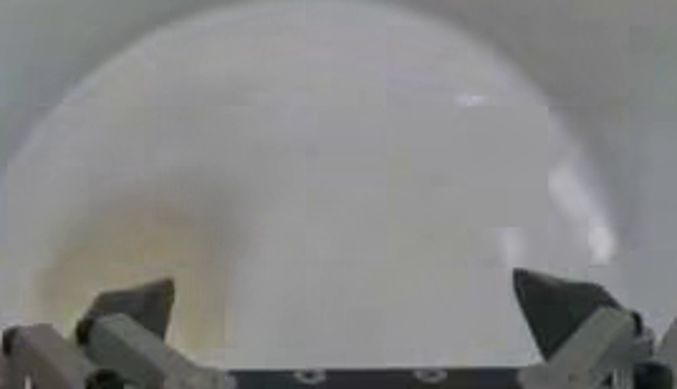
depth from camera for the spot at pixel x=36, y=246 Around 35.0 cm
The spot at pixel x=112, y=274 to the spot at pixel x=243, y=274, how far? Around 5.9 cm
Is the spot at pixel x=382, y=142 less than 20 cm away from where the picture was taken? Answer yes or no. No
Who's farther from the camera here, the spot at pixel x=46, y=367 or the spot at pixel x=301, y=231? The spot at pixel x=301, y=231
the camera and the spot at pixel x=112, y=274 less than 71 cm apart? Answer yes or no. Yes
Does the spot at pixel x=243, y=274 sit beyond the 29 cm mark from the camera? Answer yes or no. Yes
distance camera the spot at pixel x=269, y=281 Around 39.0 cm
